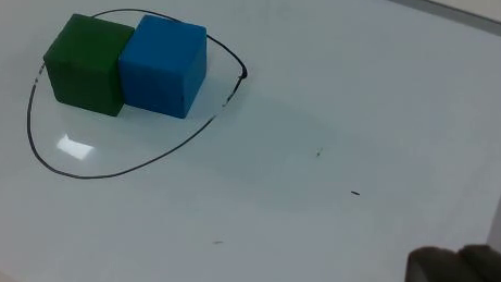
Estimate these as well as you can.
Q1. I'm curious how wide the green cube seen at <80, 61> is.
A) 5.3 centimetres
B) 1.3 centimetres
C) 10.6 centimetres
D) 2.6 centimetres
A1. A) 5.3 centimetres

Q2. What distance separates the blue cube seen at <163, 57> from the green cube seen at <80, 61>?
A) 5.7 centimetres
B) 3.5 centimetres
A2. A) 5.7 centimetres

